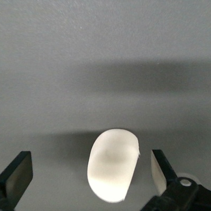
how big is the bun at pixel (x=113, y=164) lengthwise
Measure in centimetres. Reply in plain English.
It comes to about 6.6 centimetres.
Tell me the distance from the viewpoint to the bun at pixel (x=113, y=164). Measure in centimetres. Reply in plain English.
It's roughly 18.4 centimetres from the lens.
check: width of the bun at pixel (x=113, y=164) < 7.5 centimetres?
Yes
